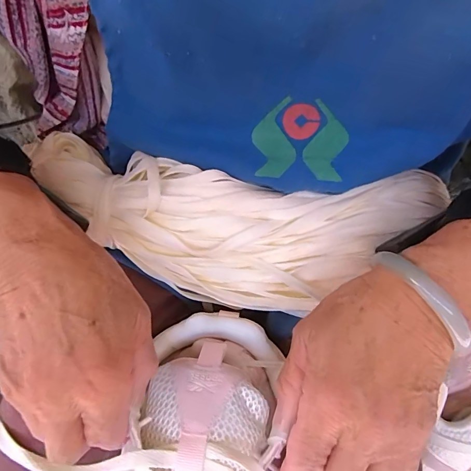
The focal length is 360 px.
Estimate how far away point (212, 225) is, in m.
0.241
